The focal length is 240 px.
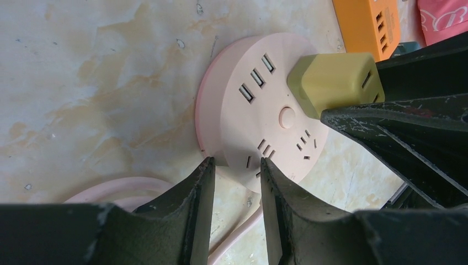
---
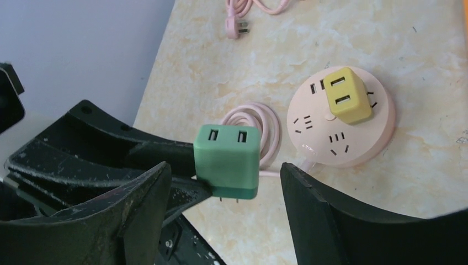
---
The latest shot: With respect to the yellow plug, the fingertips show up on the left side of the frame.
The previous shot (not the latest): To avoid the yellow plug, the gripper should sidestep left.
